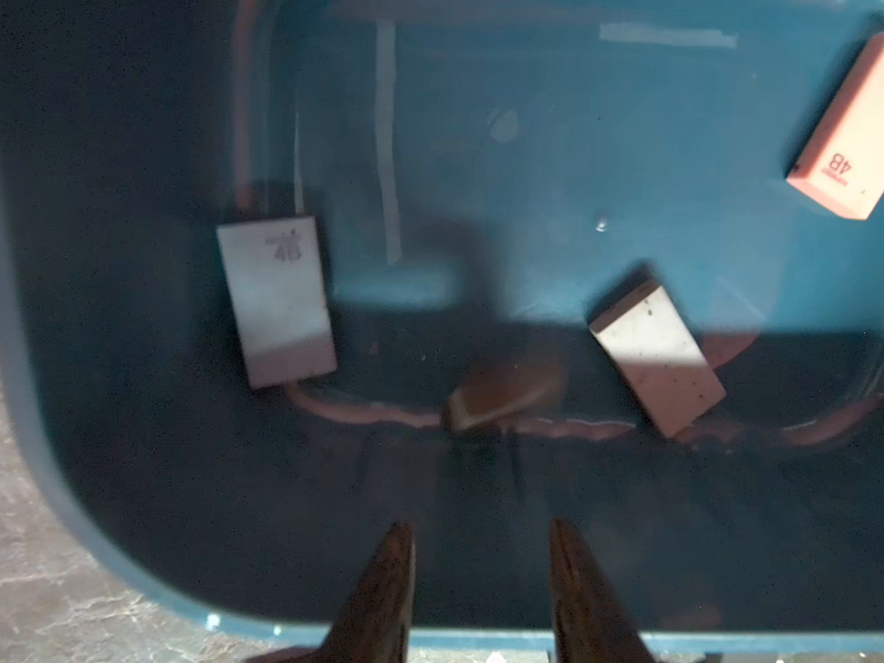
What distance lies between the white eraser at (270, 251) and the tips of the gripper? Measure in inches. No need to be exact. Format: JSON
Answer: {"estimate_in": 3}
